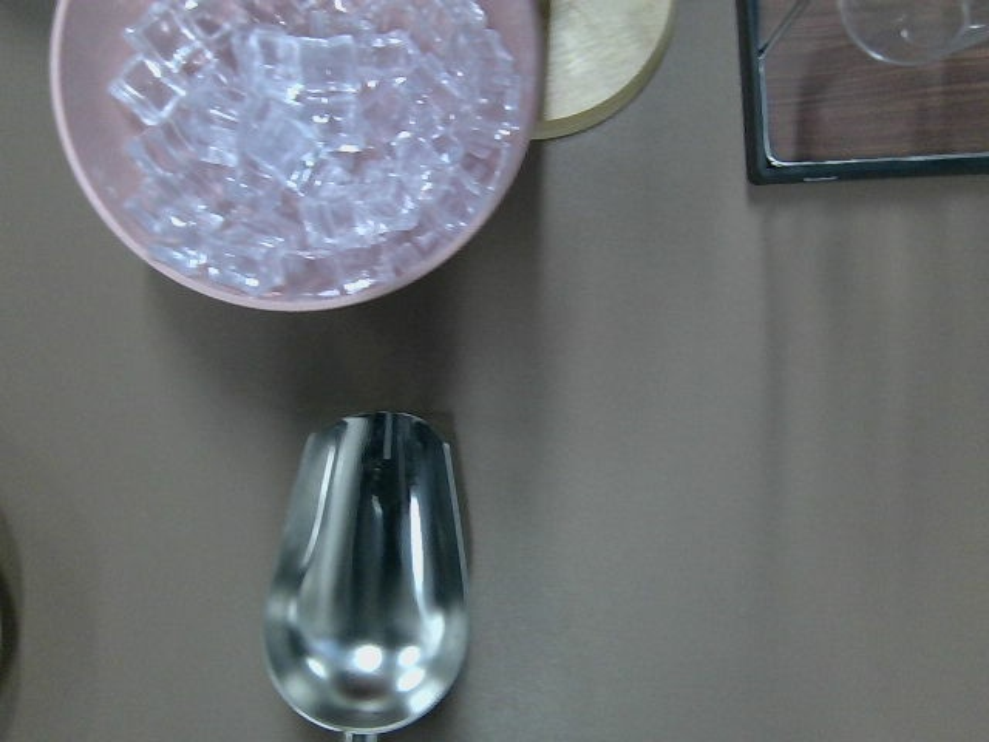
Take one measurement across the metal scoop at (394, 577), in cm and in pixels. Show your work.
Actual size ≈ 9.3 cm
Edge pixels: (274, 577), (465, 577)
Size in the image = 465 − 274 = 191 px
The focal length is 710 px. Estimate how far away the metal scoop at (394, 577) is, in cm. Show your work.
Distance = focal length × actual size / size in the image = 710 × 9.3 / 191 = 34.6 cm
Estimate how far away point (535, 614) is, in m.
0.372
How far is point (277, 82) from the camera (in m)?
0.327
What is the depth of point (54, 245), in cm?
38.5
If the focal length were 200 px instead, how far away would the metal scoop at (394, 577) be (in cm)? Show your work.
Distance = focal length × actual size / size in the image = 200 × 9.3 / 191 = 9.7 cm
